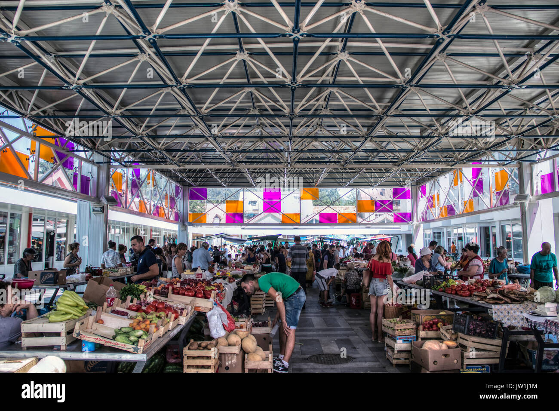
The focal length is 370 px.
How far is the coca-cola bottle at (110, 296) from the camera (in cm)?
478.1
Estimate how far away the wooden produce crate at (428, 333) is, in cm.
561.3
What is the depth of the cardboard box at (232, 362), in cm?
434.8
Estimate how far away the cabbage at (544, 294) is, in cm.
546.1
